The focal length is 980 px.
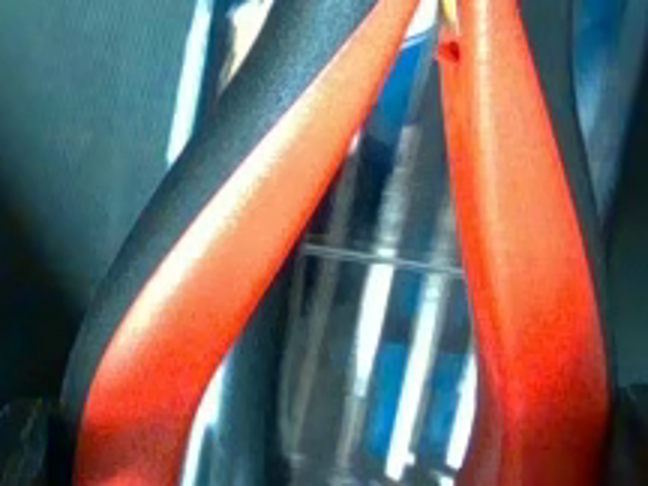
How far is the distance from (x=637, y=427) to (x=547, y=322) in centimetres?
1.0

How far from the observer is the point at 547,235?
0.259 ft

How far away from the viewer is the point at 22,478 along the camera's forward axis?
74mm

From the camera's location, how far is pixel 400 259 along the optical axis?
0.137 meters

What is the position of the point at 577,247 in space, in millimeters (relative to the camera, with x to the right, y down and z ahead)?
(20, 0, 80)

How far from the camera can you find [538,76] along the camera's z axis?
0.251 ft

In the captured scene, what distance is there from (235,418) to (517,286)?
0.075 meters

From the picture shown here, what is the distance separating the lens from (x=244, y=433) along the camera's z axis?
147mm

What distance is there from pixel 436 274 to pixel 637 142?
0.194 ft

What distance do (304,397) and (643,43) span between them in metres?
0.078

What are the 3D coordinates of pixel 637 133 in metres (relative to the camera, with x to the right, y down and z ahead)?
(0.055, -0.020, 0.176)

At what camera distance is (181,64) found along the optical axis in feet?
0.532

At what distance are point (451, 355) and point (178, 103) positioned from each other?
6.1 centimetres

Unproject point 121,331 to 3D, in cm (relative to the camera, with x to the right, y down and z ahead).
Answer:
(-1.6, 0.7, 7.8)

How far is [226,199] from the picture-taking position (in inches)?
2.97

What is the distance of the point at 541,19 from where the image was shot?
0.076 metres

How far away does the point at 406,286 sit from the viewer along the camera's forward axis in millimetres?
139

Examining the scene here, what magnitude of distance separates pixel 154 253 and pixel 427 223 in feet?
0.213
